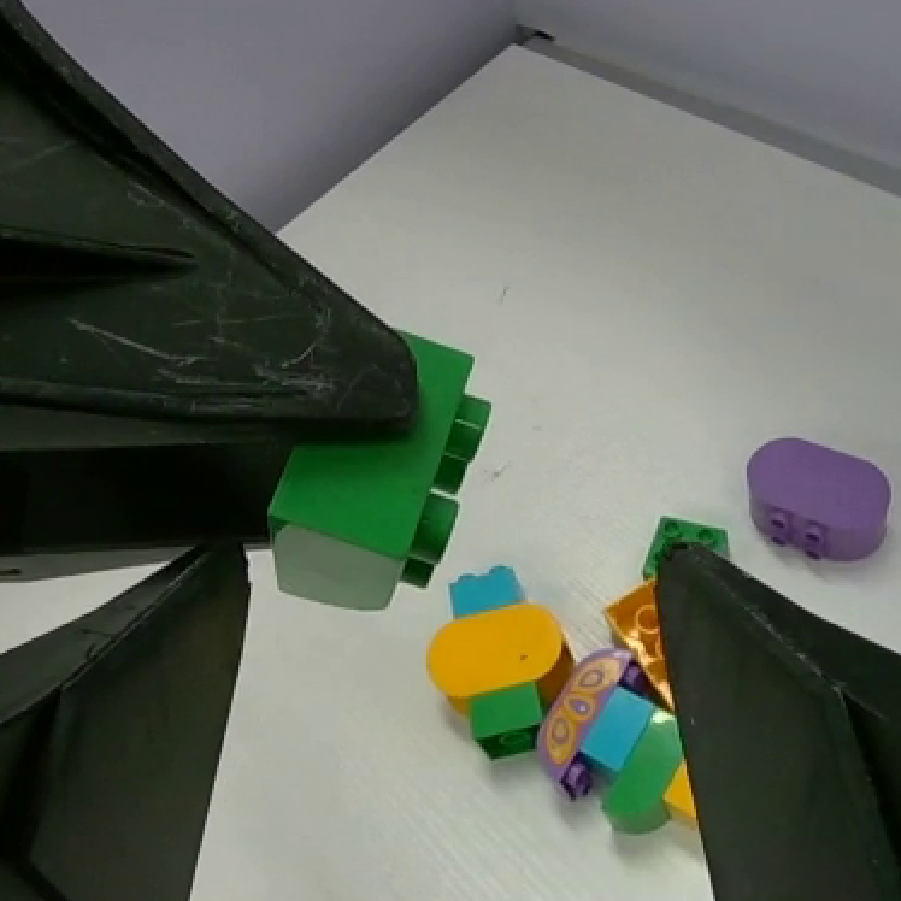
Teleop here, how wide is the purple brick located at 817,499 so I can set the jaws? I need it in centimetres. 6.1
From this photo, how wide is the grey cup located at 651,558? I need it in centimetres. not in this picture
